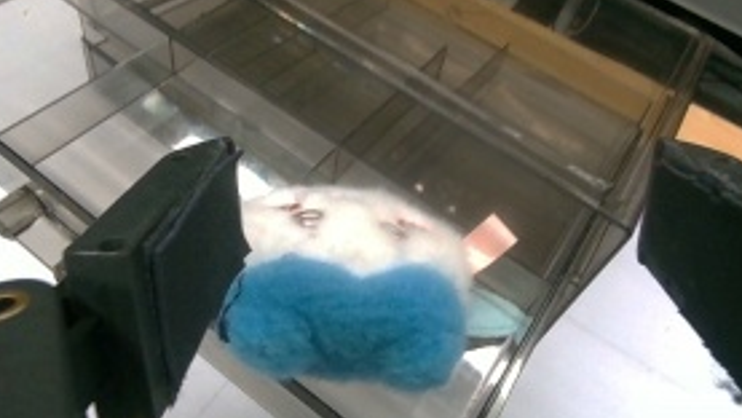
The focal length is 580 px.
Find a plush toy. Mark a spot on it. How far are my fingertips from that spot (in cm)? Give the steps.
Where the fingertips would meet: pixel (441, 191), depth ≈ 11.2 cm
Plush toy: pixel (346, 298), depth ≈ 12.0 cm
Ahead = object depth - fingertip depth = 12.0 - 11.2 = 0.8 cm
Right of the fingertips ≈ -1.9 cm
Down from the fingertips ≈ 2.3 cm
Straight-line distance = √(ahead² + right² + down²) = √(0.8² + (-1.9)² + 2.3²) = 3.1 cm
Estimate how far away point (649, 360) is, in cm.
24.9
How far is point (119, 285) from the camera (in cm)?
6.4
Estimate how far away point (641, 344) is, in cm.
25.4
